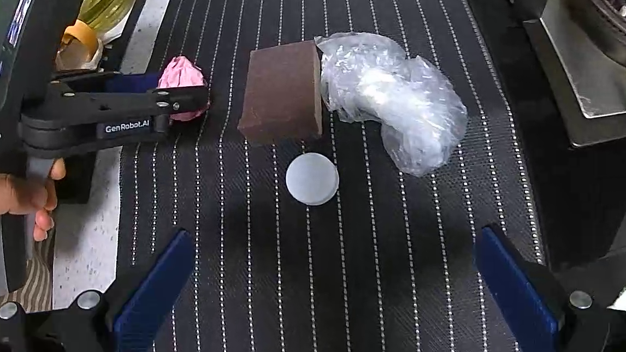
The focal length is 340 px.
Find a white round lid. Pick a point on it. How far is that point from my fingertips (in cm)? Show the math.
Where the fingertips would meet: pixel (335, 228), depth ≈ 12.9 cm
White round lid: pixel (312, 179), depth ≈ 20.3 cm
Forward = object depth − fingertip depth = 20.3 − 12.9 = 7.4 cm
Right of the fingertips ≈ -1.3 cm
Down from the fingertips ≈ -1.0 cm
Distance = √(forward² + right² + down²) = √(7.4² + (-1.3)² + (-1.0)²) = 7.6 cm
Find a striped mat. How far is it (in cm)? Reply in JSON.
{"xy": [332, 328], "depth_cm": 17.5}
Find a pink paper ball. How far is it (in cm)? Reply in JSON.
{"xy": [181, 79], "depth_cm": 22.8}
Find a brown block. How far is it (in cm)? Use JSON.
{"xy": [284, 93], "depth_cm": 21.2}
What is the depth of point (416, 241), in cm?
18.8
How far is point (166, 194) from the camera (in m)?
0.23
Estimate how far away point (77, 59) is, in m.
0.29
